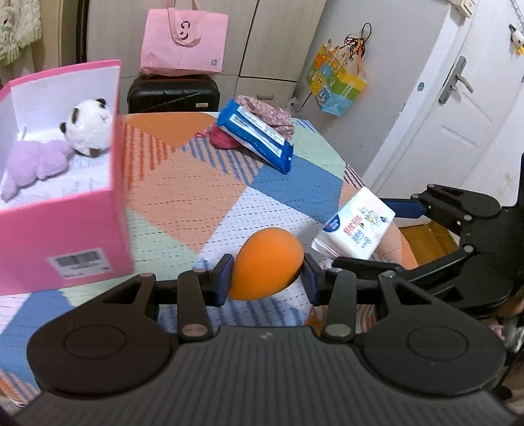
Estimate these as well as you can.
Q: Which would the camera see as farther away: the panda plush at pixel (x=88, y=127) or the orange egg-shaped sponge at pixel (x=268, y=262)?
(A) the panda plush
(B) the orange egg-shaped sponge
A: (A) the panda plush
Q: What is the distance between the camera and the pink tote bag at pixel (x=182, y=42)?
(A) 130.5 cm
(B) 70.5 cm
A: (B) 70.5 cm
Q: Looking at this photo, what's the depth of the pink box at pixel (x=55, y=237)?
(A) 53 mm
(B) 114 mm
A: (B) 114 mm
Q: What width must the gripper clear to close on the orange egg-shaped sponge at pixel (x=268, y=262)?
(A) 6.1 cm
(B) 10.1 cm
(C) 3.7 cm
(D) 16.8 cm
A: (C) 3.7 cm
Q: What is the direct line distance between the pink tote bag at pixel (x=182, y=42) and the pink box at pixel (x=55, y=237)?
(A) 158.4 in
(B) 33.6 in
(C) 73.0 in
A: (B) 33.6 in
